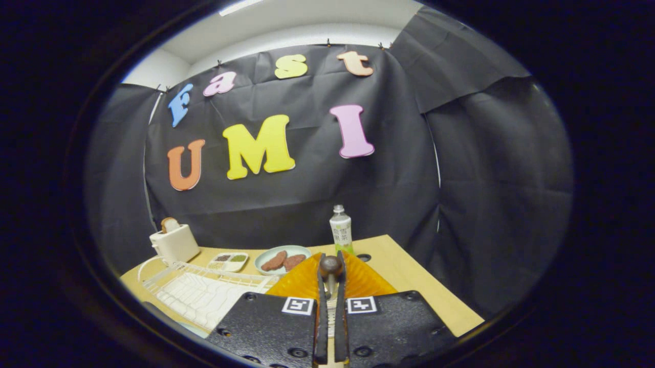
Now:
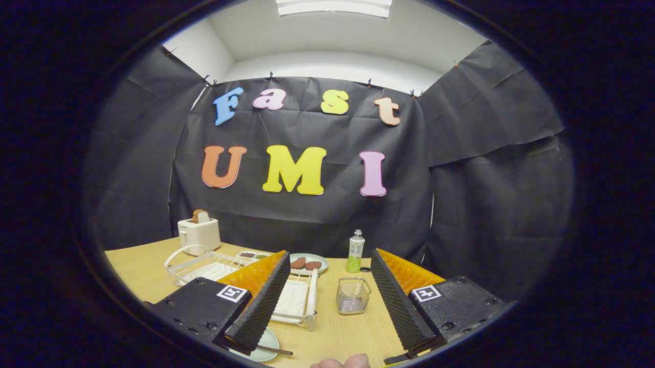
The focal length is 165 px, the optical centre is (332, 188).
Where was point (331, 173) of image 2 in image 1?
[300, 140]
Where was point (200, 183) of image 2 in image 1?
[171, 190]
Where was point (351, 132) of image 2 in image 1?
[315, 90]
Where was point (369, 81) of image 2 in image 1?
[328, 40]
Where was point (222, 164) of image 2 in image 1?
[185, 164]
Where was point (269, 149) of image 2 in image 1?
[225, 132]
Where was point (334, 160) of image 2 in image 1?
[300, 124]
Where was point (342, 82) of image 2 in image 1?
[296, 47]
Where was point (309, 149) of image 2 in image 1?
[268, 119]
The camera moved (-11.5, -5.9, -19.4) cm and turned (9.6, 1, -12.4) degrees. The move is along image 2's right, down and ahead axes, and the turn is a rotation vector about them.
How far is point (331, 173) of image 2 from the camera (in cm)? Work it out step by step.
Same point in image 1: (300, 140)
Lens distortion: too large to triangulate
Depth by eye ~ 95.9 cm
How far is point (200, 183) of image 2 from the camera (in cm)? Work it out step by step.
Same point in image 1: (171, 190)
Lens distortion: too large to triangulate
Depth by eye ~ 81.5 cm
